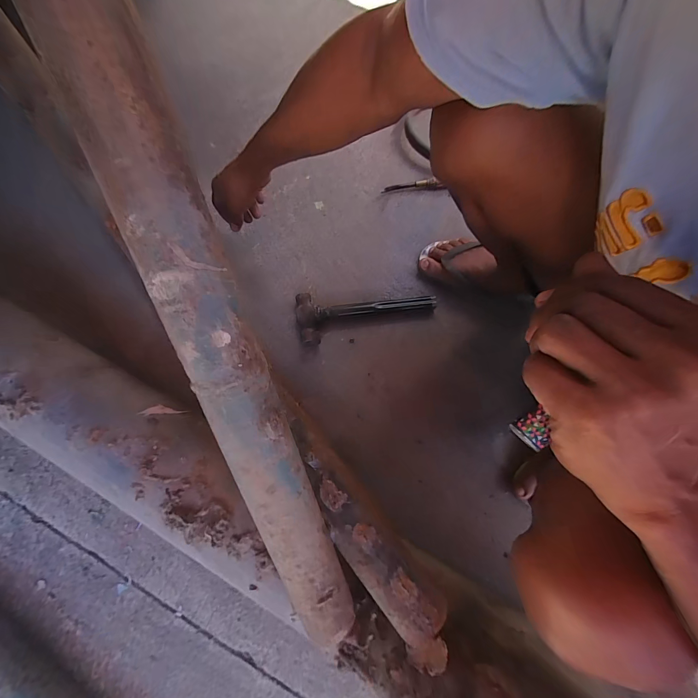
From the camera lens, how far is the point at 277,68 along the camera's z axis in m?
0.86

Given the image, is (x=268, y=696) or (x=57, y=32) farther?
(x=268, y=696)

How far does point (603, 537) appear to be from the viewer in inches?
9.33

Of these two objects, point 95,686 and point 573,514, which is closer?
point 573,514

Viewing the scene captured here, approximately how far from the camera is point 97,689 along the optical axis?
0.52 m

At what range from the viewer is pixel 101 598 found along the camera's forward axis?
1.779 feet

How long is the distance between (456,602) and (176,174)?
19.87 inches

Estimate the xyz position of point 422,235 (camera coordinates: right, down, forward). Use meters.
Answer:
(0.159, -0.246, 0.692)

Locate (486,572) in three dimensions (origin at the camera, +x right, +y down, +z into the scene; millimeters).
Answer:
(228, 369, 529)

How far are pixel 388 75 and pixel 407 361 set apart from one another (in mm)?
449

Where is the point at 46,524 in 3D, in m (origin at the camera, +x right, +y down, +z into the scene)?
(-0.541, 0.313, 0.572)

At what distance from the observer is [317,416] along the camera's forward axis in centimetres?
60.1

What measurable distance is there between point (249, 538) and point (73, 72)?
459 millimetres

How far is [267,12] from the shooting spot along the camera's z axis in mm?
743

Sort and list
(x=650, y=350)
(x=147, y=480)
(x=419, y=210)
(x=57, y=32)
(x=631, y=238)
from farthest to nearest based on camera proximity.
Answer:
1. (x=419, y=210)
2. (x=147, y=480)
3. (x=631, y=238)
4. (x=57, y=32)
5. (x=650, y=350)

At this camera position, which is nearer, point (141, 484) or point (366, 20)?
point (366, 20)

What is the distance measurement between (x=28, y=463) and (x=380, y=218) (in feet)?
2.75

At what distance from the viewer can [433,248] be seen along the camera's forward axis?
2.146 ft

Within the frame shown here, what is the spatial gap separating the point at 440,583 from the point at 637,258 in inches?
15.72

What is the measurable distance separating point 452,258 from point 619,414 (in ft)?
1.72

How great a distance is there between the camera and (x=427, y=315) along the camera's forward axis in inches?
25.42

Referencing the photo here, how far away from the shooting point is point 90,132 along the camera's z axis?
18.6 centimetres

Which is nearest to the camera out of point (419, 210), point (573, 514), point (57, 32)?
point (57, 32)
